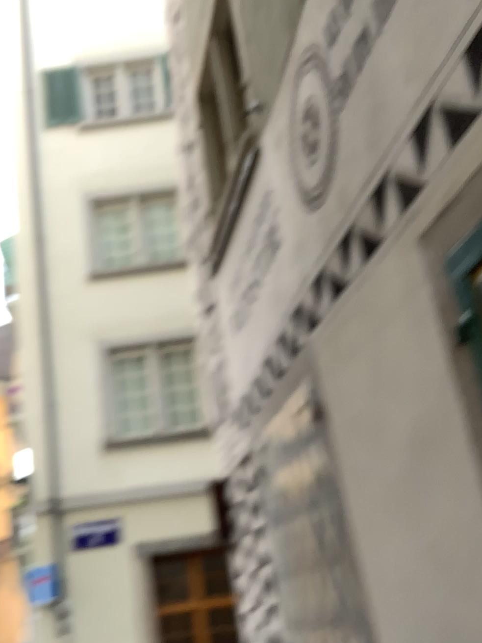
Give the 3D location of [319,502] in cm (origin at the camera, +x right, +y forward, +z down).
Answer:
(39, 395, 91)

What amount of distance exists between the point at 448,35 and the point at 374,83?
55cm

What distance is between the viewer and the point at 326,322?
377 centimetres

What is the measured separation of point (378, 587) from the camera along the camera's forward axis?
3.31 meters

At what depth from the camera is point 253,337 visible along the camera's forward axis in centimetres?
487

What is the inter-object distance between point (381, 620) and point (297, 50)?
2.59 m

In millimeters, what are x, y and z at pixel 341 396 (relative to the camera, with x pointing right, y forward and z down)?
(456, 3609, 338)

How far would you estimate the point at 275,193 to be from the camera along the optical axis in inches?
172

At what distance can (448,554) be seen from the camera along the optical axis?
2.71 meters

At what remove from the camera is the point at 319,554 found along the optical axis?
402 cm

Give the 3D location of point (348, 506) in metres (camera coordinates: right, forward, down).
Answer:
(0.49, 3.59, 0.84)

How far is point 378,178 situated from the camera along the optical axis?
3040mm

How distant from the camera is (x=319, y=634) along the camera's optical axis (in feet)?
13.4

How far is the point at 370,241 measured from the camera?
3228mm
